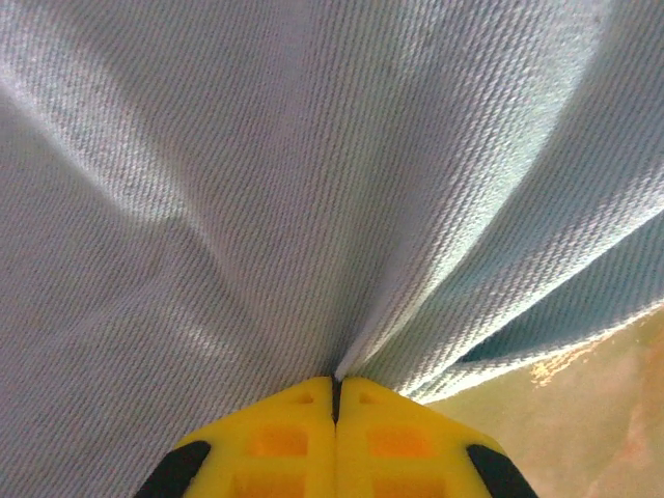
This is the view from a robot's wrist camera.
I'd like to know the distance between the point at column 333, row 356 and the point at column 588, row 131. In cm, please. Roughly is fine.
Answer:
7 centimetres
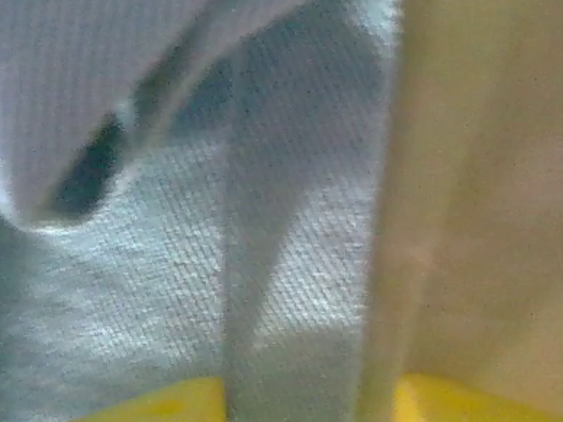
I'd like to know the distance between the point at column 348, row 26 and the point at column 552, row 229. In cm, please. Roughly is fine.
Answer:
4 centimetres
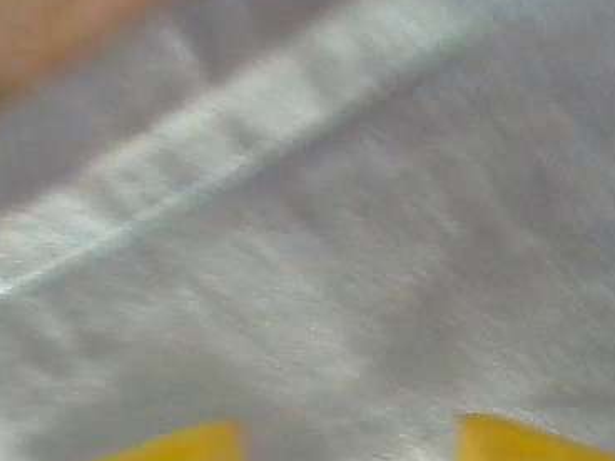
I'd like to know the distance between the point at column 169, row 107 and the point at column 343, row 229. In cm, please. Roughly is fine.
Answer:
5 centimetres
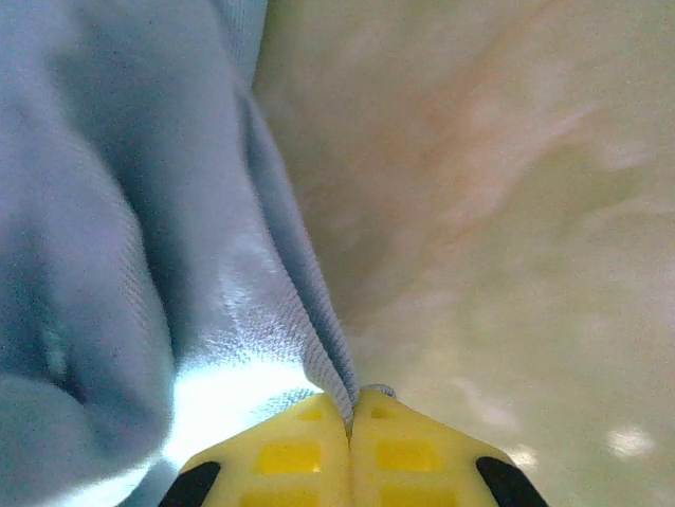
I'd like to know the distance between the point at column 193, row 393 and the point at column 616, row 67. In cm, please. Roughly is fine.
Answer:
16 centimetres
